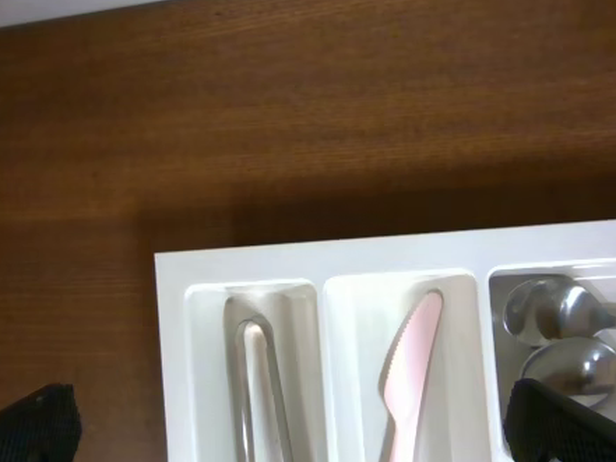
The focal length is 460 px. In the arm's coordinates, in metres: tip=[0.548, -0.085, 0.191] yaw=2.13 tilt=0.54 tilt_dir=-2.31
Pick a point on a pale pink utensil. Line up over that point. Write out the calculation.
Pale pink utensil: pixel (408, 369)
Spot straight below the gripper: (341, 320)
Gap right in the picture: about 0.040 m
Gap up in the picture: about -0.030 m
Picture right, in the arm's axes = (cos(yaw), sin(yaw)) = (cos(2.13), sin(2.13)) = (-0.531, 0.848)
Picture up, in the arm's axes = (-sin(yaw), cos(yaw)) = (-0.848, -0.531)
Move = gap right * picture right + gap up * picture up = 0.040 * (-0.531, 0.848) + (-0.030) * (-0.848, -0.531) = (0.004, 0.050) m
New position = tip + move = (0.548, -0.085) + (0.004, 0.050) = (0.552, -0.035) m
Length of the move = sqrt(0.004^2 + 0.050^2) = 0.050 m
Lined up before the move (within 0.02 m)? 0.050 >= 0.02, so no
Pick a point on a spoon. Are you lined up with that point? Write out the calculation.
Spoon: pixel (553, 311)
Spot straight below the gripper: (341, 320)
Gap right in the picture: about 0.120 m
Gap up in the picture: about 0.007 m
Picture right, in the arm's axes = (cos(yaw), sin(yaw)) = (cos(2.13), sin(2.13)) = (-0.531, 0.848)
Picture up, in the arm's axes = (-sin(yaw), cos(yaw)) = (-0.848, -0.531)
Move = gap right * picture right + gap up * picture up = 0.120 * (-0.531, 0.848) + 0.007 * (-0.848, -0.531) = (-0.070, 0.098) m
New position = tip + move = (0.548, -0.085) + (-0.070, 0.098) = (0.478, 0.013) m
Length of the move = sqrt((-0.070)^2 + 0.098^2) = 0.120 m
Lined up (within 0.02 m)? 0.120 >= 0.02, so no
